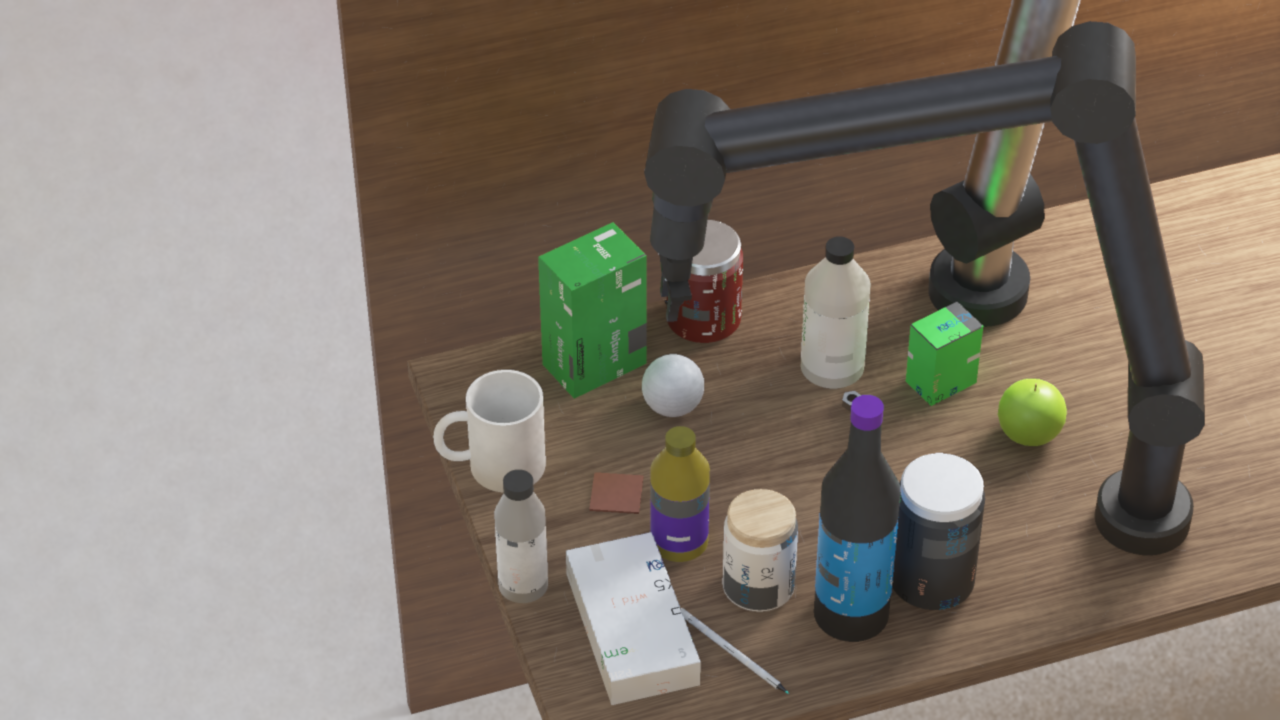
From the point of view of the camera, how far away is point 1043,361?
309.5cm

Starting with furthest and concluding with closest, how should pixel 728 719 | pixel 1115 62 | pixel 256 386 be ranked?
pixel 256 386
pixel 728 719
pixel 1115 62

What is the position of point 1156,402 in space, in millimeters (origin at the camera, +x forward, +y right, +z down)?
(2747, 502, 41)

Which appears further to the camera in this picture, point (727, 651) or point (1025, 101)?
point (727, 651)

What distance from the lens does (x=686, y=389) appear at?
2.99 m

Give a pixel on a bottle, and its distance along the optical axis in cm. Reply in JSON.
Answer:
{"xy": [857, 532], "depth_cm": 270.3}

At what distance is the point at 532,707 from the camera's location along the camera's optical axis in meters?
3.76

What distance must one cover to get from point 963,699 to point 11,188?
5.752 ft

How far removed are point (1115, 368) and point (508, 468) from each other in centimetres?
68.1

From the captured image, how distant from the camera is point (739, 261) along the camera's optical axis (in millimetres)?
3061

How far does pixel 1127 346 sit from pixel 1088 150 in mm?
260

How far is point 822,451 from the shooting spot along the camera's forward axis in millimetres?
3002

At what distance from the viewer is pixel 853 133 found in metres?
2.56

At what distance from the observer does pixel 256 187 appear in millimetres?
4481

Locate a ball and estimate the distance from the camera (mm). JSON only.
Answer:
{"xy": [673, 385], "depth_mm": 2991}

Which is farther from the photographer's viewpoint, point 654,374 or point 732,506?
point 654,374

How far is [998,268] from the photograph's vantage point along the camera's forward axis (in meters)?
3.10

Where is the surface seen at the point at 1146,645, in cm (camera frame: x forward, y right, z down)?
(382.6, 68.5, 38.6)

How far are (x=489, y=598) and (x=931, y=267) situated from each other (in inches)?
32.20
